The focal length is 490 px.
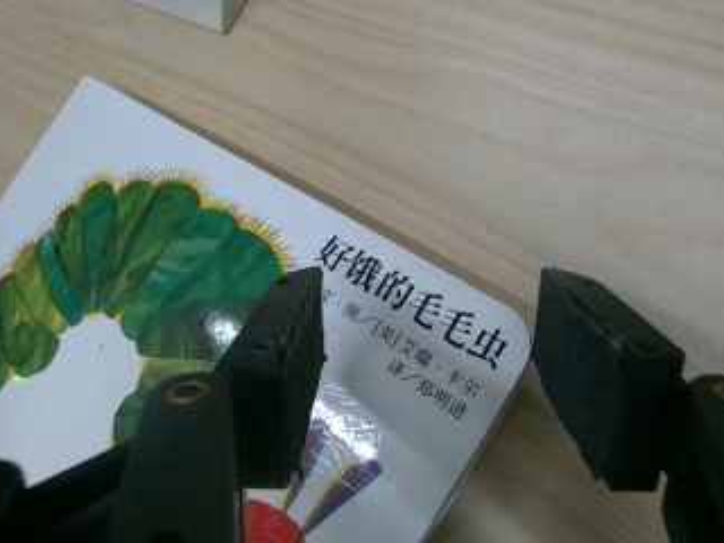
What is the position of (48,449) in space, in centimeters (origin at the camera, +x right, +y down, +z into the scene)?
(-10.4, 5.9, 16.8)

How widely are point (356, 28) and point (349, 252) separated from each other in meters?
0.080

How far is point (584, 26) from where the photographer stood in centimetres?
13.8

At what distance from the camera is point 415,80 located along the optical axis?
15.3 centimetres

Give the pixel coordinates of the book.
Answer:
(134, 317)

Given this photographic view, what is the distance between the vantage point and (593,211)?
0.126 m

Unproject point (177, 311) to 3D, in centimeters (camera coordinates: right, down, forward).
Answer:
(-5.9, 1.3, 16.1)

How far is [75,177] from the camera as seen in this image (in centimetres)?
19.1

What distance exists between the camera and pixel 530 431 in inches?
4.68

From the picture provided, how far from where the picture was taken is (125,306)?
0.169 meters

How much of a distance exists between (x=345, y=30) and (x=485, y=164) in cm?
7.1

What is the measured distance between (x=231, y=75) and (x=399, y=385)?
0.414ft

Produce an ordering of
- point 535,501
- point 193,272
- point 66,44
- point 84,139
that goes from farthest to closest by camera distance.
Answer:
point 66,44 → point 84,139 → point 193,272 → point 535,501

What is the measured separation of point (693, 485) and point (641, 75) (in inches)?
4.39

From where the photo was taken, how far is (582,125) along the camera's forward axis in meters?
0.132

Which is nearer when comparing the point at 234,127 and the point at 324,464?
the point at 324,464

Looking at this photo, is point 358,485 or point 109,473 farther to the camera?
point 358,485

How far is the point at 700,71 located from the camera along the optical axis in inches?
4.90
